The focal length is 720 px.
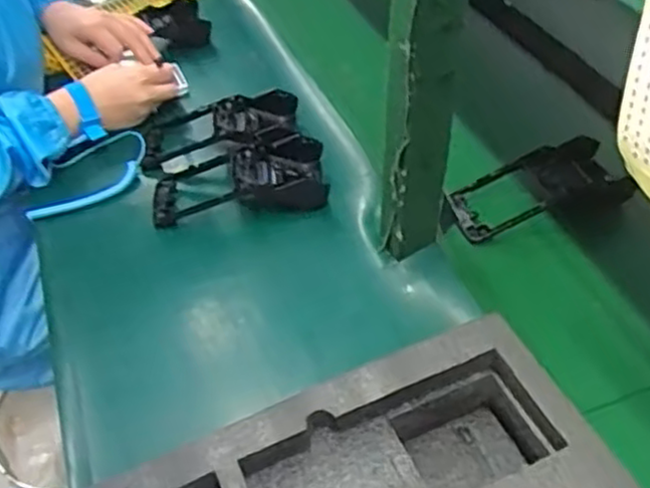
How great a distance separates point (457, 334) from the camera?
49.9 cm

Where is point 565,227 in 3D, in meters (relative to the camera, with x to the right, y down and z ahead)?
(0.232, -0.016, 0.703)

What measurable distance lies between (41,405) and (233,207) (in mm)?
965

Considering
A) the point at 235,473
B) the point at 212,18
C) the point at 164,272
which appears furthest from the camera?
the point at 212,18

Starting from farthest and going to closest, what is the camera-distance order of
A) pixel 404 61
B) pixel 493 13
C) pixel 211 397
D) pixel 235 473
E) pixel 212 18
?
pixel 493 13, pixel 212 18, pixel 211 397, pixel 404 61, pixel 235 473

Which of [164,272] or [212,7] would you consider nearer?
[164,272]

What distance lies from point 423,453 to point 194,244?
12.92 inches

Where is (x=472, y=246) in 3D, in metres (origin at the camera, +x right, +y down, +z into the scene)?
(0.142, 0.002, 0.697)

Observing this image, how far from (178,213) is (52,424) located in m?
0.937

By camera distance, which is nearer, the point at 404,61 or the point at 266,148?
the point at 404,61

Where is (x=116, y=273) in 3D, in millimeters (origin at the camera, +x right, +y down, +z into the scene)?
(-208, 30, 714)

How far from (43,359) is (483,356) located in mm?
708

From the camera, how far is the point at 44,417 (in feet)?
4.832

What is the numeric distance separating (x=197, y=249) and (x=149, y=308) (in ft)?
0.265

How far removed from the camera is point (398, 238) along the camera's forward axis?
64.9cm

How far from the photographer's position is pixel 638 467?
55.3 centimetres

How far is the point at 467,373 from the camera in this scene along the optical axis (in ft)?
1.672

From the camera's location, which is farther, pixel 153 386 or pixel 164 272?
pixel 164 272

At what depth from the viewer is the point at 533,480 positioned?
0.434 meters

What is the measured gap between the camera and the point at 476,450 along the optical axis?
1.723 feet

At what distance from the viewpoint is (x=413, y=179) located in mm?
607

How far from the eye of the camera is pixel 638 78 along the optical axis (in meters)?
0.364

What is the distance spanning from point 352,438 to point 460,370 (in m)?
0.088
